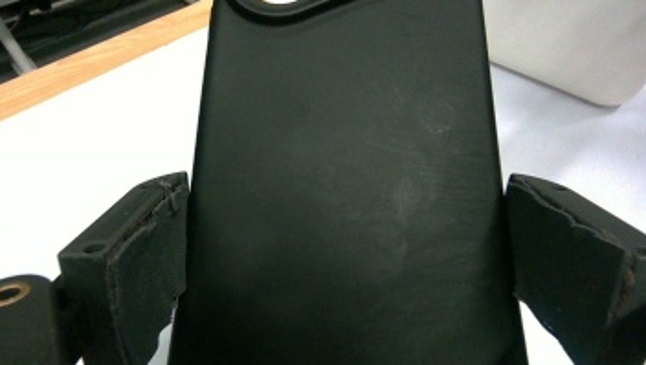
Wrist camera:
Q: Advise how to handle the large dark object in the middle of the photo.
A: Grip it evenly by its two long sides and keep it level while moving it.
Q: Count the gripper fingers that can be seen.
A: There are two gripper fingers in view.
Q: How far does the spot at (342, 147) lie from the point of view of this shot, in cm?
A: 9.9
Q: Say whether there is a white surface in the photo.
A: Yes, there is a white surface in the photo.
